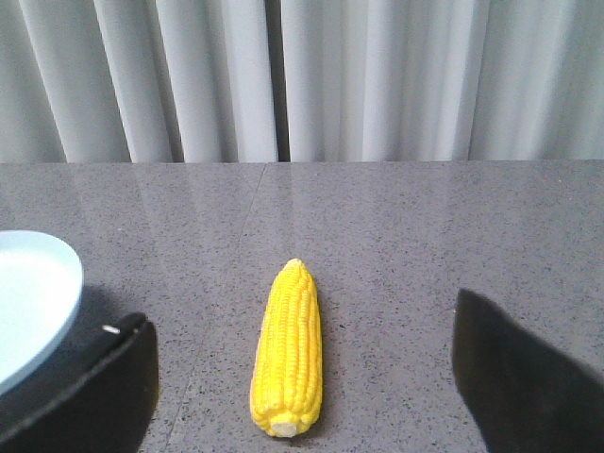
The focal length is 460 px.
How much farther the corn at (288,349) is than the surface at (533,440) from the camera: 0.258 m.
In the comparison between the surface at (282,424) and the surface at (175,381), the closer to the camera is the surface at (282,424).
A straight line from the corn at (288,349) to the surface at (282,424) would be 0.051 m long.
Comparing how far the surface at (578,140) and the surface at (112,423) are from the camera, the farther is the surface at (578,140).
